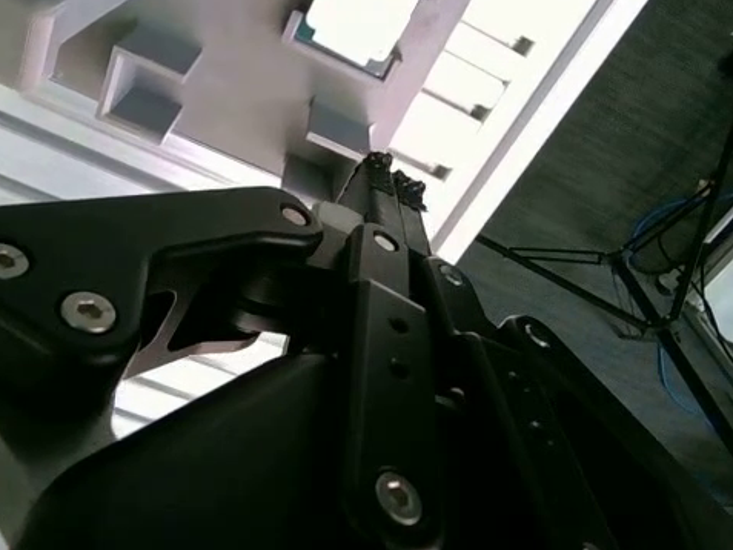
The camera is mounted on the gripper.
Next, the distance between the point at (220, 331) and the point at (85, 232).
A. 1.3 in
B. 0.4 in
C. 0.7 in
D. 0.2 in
A
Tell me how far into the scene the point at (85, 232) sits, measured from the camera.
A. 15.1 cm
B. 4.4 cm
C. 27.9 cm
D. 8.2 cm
D
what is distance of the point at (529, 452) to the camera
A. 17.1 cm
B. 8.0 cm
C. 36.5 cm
B
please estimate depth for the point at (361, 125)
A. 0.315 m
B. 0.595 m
A
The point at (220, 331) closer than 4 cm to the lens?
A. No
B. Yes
A
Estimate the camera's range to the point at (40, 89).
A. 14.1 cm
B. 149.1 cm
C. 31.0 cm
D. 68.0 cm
C
